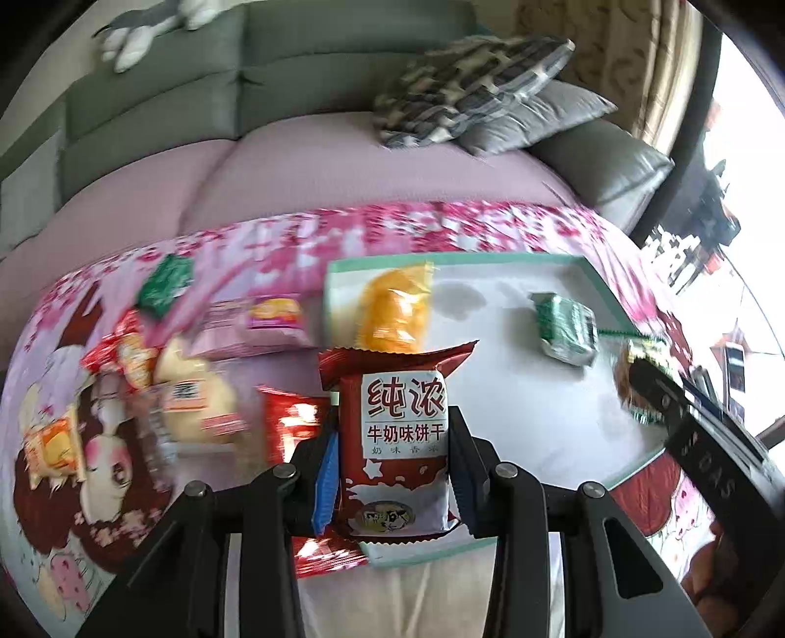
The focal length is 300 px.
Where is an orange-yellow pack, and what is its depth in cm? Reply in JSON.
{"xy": [395, 309], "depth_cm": 19.4}
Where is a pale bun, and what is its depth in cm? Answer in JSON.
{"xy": [196, 403], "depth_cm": 15.6}
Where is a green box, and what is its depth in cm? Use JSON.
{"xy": [165, 285], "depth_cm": 23.5}
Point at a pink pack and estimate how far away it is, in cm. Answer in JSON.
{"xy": [255, 324], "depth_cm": 20.3}
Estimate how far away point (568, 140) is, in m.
0.47
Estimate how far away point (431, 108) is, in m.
0.42
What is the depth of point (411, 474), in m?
0.10
